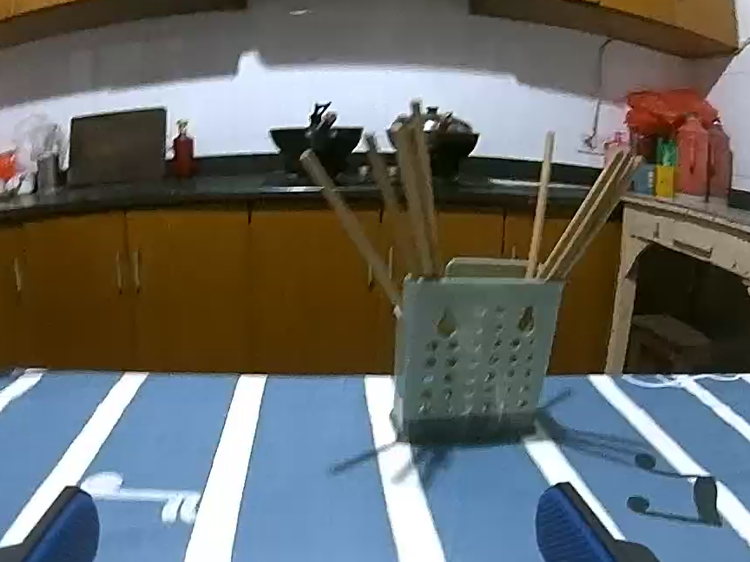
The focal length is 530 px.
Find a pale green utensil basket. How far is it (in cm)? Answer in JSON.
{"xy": [473, 344], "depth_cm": 42.1}
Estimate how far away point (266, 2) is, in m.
1.791
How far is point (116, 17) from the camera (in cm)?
171.9
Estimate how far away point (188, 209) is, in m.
1.506
